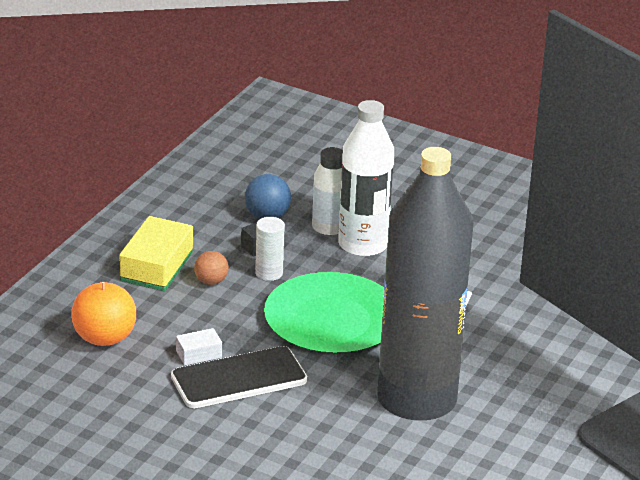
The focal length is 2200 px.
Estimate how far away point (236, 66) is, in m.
4.86
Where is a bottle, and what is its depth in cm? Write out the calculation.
Location: (366, 183)
Endpoints: (341, 176), (391, 179)
Span in the image = √((391 - 341)² + (179 - 176)²) = 50 px
Real span ≈ 5.9 cm
Distance from the camera = focal length × real span / span in the image = 2200 × 5.9 / 50 = 259.6 cm
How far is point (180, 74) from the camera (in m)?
4.82
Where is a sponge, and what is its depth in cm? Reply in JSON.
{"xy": [156, 253], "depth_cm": 255.3}
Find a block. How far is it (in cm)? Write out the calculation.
Location: (199, 346)
Endpoints: (176, 351), (221, 342)
Span in the image = √((221 - 176)² + (351 - 342)²) = 46 px
Real span ≈ 5.1 cm
Distance from the camera = focal length × real span / span in the image = 2200 × 5.1 / 46 = 243.9 cm
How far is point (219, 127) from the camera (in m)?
2.87
